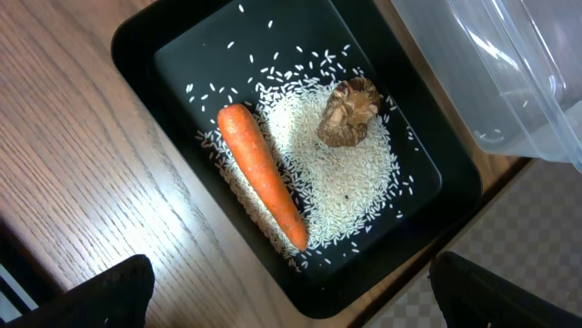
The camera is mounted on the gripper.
Suppose the carrot stays put and the gripper edges right from the camera's view. Does the gap between them shrink?
no
Swiping the carrot away from the gripper: left or right, from the camera's view?
left
